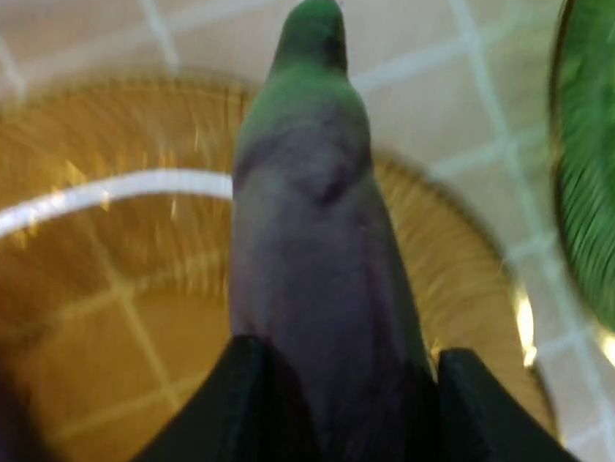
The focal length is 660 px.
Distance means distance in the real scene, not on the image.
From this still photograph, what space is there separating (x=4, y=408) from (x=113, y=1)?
13.6 centimetres

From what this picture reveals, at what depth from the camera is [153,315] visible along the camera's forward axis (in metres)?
0.228

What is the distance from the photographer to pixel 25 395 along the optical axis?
0.226m

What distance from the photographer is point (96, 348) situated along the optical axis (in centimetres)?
22.7

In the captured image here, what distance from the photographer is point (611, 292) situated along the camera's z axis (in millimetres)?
238

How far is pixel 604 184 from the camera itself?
235 mm

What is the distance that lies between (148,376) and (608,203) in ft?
0.572

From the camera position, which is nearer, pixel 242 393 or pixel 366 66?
pixel 242 393

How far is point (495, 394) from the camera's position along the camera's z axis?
3.77 inches

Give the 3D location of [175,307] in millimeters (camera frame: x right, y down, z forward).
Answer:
(-45, 26, 228)

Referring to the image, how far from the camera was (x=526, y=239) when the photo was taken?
0.804 ft

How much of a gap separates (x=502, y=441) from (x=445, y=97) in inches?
6.82

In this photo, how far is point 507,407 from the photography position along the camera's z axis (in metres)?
0.092

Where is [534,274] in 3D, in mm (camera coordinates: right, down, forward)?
(86, 16, 246)

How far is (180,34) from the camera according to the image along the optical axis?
22.8cm

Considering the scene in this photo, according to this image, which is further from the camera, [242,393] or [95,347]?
[95,347]

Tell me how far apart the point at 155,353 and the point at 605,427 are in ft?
0.567

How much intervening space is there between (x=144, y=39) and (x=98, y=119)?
33 mm

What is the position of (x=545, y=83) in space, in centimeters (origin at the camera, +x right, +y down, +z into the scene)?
(8.8, -5.4, 24.1)

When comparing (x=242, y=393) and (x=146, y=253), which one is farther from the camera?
(x=146, y=253)
